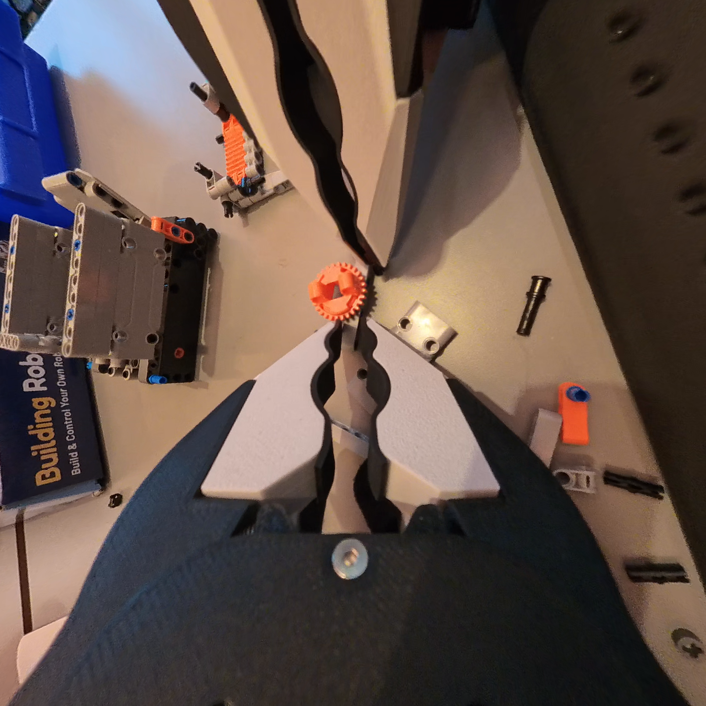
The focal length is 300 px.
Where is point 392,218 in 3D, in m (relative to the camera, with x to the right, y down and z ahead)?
(0.015, -0.052, 0.115)

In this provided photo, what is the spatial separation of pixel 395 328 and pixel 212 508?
0.109m

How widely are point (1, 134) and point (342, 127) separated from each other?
31.3 cm

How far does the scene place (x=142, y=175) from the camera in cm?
23.5

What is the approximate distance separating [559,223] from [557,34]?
6.6 cm

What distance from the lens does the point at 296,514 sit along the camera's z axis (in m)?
0.073

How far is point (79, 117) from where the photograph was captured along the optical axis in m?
0.275

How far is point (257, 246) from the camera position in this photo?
0.186 metres

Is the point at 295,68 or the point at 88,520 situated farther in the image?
the point at 88,520

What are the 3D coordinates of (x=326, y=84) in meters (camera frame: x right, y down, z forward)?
(-0.010, -0.099, 0.110)

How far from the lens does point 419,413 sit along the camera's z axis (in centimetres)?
8.2

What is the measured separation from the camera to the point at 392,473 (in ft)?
0.224

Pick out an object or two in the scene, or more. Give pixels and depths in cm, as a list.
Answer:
- orange gear [338,292]: 15.0 cm
- silver screw [349,558]: 5.2 cm
- grey beam [353,366]: 15.8 cm

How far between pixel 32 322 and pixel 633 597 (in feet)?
1.026

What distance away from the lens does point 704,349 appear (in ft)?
0.298

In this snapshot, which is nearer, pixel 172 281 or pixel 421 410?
pixel 421 410

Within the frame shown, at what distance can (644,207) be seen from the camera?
0.320 ft

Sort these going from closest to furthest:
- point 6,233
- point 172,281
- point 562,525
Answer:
point 562,525 → point 172,281 → point 6,233
